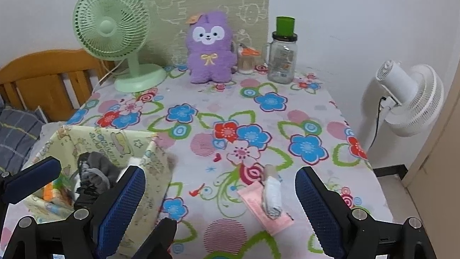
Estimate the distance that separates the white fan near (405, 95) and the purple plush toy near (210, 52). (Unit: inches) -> 26.6 inches
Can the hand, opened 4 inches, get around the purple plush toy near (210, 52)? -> no
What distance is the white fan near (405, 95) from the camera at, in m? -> 0.544 meters
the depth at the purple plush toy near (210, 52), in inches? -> 23.4 inches
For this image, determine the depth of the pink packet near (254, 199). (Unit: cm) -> 30.6 centimeters
